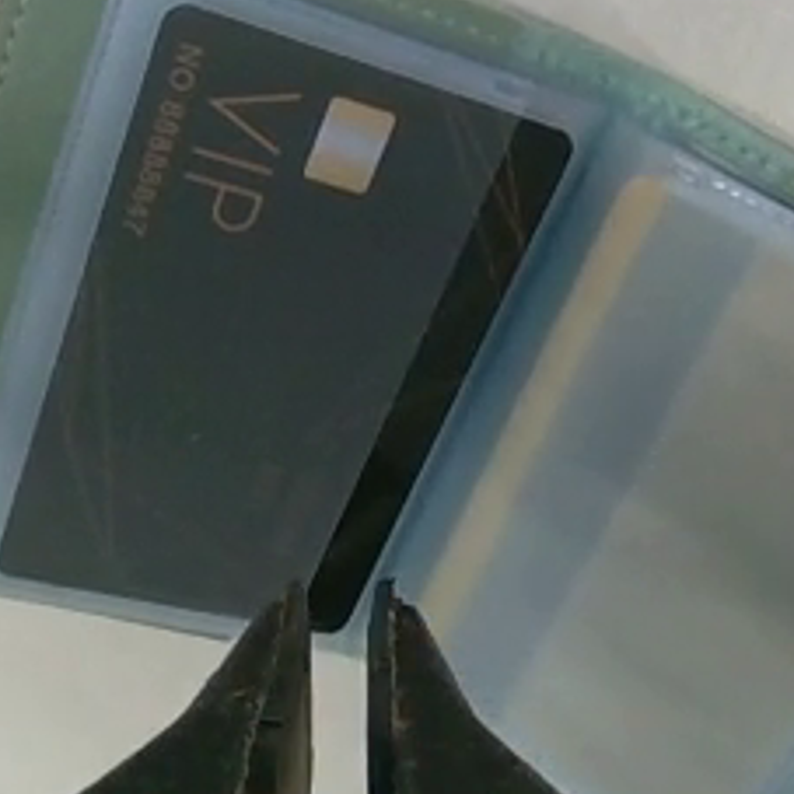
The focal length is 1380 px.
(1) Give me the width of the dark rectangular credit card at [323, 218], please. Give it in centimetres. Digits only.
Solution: 5.2
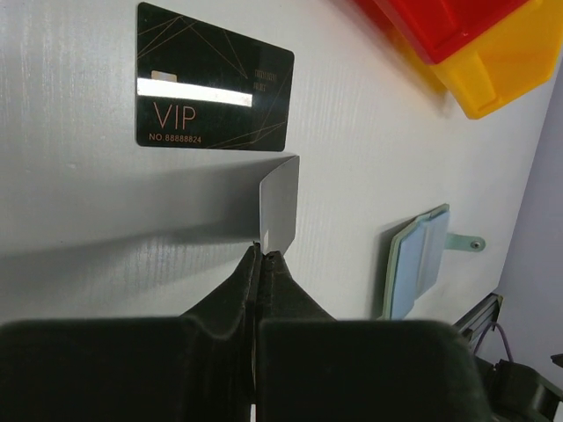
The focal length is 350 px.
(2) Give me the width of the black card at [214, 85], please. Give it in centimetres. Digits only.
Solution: 5.3
